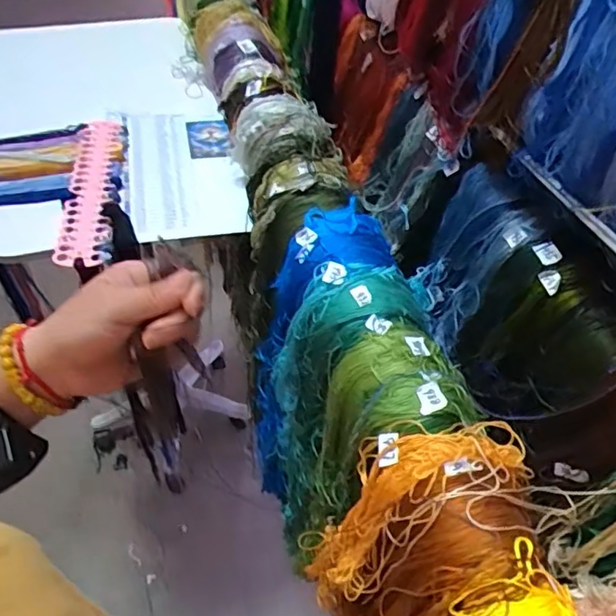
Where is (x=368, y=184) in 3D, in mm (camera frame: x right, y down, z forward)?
(81, -165, 760)

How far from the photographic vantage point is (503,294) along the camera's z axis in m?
0.550

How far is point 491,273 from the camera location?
0.575 meters

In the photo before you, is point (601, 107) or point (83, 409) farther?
point (83, 409)

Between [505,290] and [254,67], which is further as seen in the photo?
[254,67]

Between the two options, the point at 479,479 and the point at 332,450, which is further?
the point at 332,450

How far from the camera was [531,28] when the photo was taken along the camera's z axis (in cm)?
46.5

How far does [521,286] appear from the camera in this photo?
523 millimetres

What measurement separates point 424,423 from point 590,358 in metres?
0.153

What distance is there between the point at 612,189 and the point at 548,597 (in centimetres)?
28.3

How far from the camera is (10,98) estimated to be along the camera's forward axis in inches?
39.80

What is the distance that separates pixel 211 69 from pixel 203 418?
91.1cm

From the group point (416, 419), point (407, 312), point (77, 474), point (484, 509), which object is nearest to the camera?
point (484, 509)

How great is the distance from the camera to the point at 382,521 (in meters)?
0.434

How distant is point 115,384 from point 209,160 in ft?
1.594

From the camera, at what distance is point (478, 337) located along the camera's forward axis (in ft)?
1.953

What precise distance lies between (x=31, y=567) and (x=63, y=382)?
11.1 centimetres

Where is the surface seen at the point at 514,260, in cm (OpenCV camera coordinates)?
(19.6, -4.5, 53.5)

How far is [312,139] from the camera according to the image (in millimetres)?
666

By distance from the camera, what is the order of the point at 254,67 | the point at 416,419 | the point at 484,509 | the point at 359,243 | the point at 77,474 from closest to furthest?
1. the point at 484,509
2. the point at 416,419
3. the point at 359,243
4. the point at 254,67
5. the point at 77,474

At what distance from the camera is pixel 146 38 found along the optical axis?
3.172 feet

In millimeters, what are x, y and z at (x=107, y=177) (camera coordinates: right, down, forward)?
(-263, -171, 743)

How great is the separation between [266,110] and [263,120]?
0.019m
